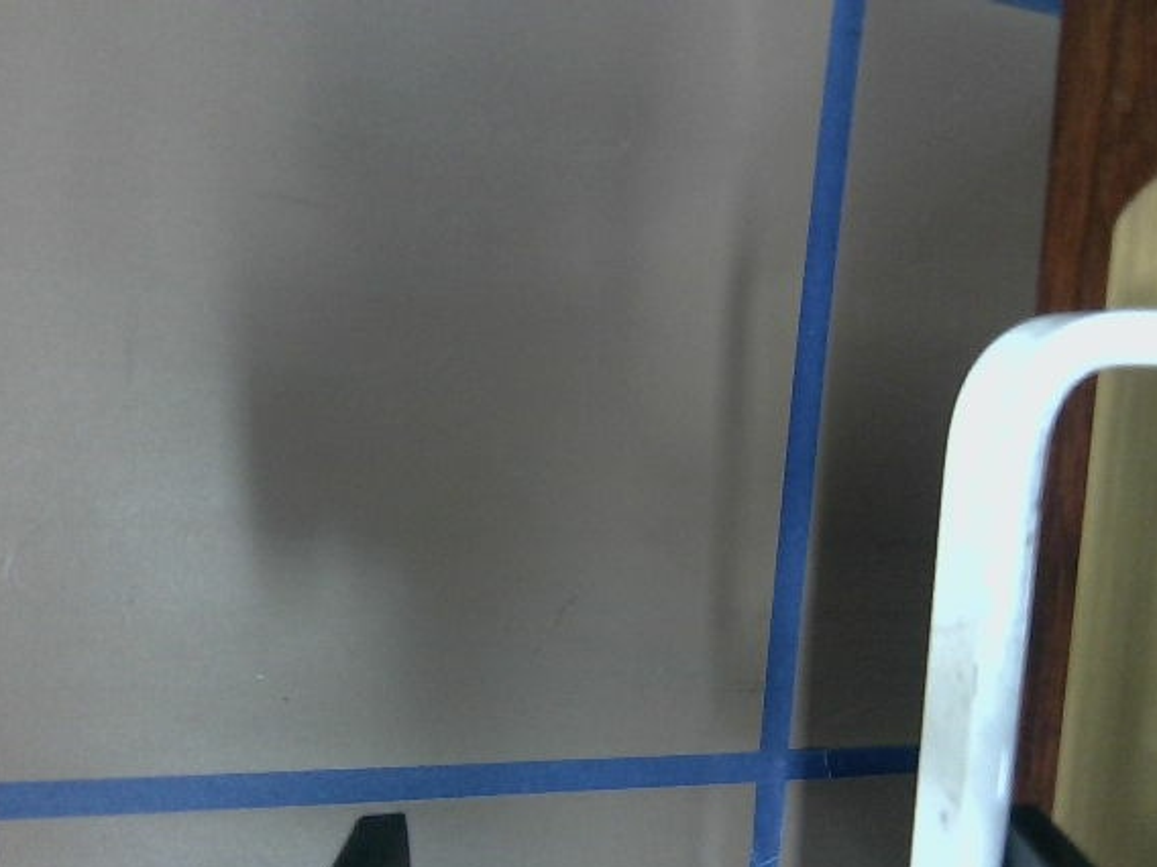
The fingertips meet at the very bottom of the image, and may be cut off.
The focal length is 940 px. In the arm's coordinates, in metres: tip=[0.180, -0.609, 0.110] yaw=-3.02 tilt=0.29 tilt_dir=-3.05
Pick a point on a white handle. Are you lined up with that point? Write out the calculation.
White handle: pixel (978, 611)
Going straight down, the gripper lands at: (545, 646)
Error right in the image ≈ 0.032 m
Error up in the image ≈ 0.042 m
Image right, in the arm's axes = (cos(yaw), sin(yaw)) = (cos(-3.02), sin(-3.02)) = (-0.993, -0.121)
Image up, in the arm's axes = (-sin(yaw), cos(yaw)) = (0.121, -0.993)
Move = error right * image right + error up * image up = 0.032 * (-0.993, -0.121) + 0.042 * (0.121, -0.993) = (-0.027, -0.046) m
New position = tip + move = (0.180, -0.609) + (-0.027, -0.046) = (0.153, -0.655) m
Length of the move = sqrt((-0.027)^2 + (-0.046)^2) = 0.053 m
Lined up (within 0.02 m)? 0.053 >= 0.02, so no
